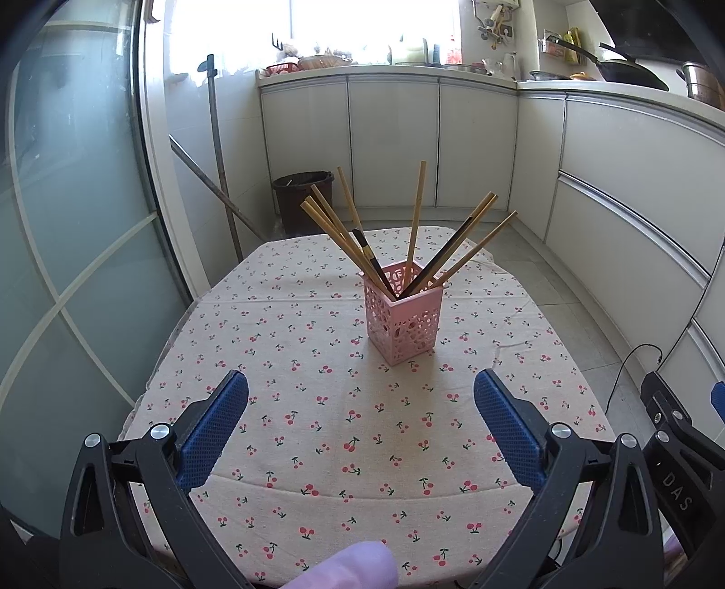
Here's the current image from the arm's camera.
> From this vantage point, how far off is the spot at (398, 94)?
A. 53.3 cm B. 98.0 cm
B
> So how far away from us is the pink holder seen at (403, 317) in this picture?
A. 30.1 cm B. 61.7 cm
A
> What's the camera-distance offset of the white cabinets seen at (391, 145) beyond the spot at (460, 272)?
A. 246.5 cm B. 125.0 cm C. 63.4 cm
C
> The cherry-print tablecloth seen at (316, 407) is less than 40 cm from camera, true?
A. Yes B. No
A
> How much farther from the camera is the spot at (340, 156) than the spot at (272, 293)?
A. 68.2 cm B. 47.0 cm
A
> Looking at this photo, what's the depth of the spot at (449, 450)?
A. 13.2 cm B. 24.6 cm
B
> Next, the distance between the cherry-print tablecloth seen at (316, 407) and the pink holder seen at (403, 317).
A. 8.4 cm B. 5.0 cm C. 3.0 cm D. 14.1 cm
D
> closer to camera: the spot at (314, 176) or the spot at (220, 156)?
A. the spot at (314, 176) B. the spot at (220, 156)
B
